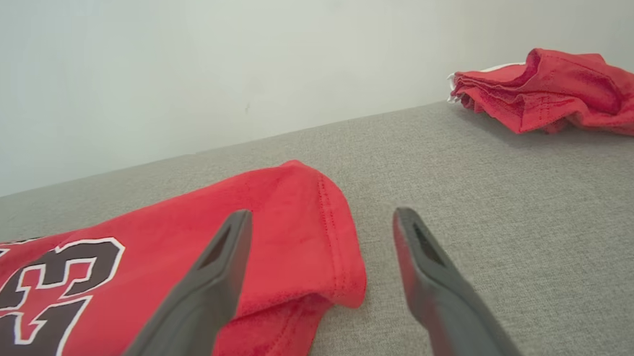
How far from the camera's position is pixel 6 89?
0.600m

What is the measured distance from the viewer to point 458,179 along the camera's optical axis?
268 millimetres

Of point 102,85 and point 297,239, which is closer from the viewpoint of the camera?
point 297,239

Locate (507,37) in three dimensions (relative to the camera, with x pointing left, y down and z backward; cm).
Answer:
(-29.7, -21.9, -54.8)

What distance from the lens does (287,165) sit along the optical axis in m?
0.251

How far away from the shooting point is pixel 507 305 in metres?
0.171

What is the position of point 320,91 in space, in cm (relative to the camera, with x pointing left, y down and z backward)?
(-0.8, -14.2, -59.2)

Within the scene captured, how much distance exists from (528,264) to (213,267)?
179 mm

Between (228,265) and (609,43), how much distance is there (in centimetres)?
71.1

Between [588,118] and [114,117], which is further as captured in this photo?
[114,117]

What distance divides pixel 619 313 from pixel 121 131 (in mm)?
690

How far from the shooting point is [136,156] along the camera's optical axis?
0.650m

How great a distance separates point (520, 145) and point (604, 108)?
0.067 meters

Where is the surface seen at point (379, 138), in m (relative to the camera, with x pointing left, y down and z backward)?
(-0.066, -0.042, -0.369)

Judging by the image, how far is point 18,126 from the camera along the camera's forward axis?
62.9cm

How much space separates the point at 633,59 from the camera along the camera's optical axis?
554mm

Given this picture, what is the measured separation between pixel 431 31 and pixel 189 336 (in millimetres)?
579

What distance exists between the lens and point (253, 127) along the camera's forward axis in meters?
0.622

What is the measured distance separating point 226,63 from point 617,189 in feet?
1.722

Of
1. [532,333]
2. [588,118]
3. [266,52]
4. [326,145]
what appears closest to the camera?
[532,333]

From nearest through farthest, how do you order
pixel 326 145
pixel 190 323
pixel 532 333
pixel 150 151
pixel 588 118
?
pixel 190 323
pixel 532 333
pixel 588 118
pixel 326 145
pixel 150 151

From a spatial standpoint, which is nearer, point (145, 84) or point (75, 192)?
point (75, 192)

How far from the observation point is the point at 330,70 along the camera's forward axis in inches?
22.76
